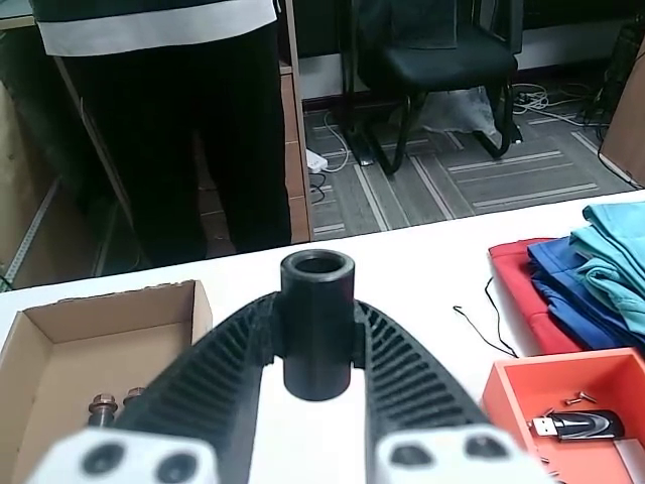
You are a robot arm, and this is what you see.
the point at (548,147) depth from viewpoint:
167.8 cm
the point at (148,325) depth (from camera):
41.3 cm
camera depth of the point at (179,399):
9.1 cm
